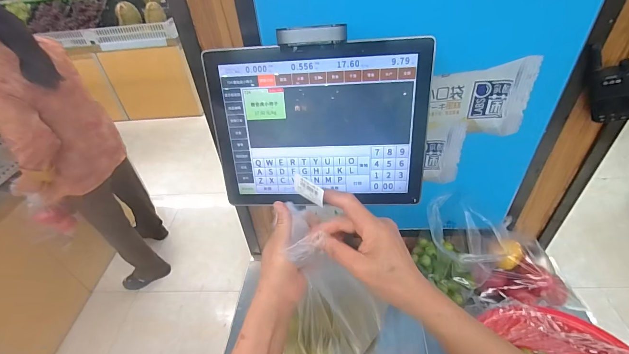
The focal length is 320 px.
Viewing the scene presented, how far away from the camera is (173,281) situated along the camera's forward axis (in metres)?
1.757

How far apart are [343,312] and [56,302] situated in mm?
1681

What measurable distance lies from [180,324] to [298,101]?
1509 millimetres

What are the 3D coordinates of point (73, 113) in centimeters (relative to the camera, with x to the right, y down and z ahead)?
(-94.3, -24.7, 121.8)

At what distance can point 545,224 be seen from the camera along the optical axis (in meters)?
0.766

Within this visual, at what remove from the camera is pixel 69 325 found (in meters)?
1.536

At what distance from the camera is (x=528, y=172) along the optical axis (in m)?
0.677

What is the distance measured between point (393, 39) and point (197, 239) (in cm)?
186.2

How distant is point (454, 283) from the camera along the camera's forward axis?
70.5 centimetres

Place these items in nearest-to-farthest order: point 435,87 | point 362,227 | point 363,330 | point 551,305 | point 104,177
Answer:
point 362,227 < point 363,330 < point 435,87 < point 551,305 < point 104,177

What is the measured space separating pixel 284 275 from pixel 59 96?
4.228 ft

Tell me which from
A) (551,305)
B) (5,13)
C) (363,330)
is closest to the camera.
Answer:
(363,330)

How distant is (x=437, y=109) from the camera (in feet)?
1.946

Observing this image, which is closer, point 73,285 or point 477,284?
point 477,284

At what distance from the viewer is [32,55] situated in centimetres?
108.7

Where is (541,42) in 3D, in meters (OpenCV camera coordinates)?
(0.361, -0.214, 0.512)

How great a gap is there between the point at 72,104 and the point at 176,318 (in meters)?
1.096

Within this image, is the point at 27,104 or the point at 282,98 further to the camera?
the point at 27,104

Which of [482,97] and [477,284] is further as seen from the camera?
[477,284]

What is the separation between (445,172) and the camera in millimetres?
681

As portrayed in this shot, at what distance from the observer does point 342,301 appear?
42.7cm

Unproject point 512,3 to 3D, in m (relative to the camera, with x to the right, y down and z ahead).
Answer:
(0.296, -0.260, 0.479)

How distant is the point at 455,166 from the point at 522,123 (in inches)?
5.55
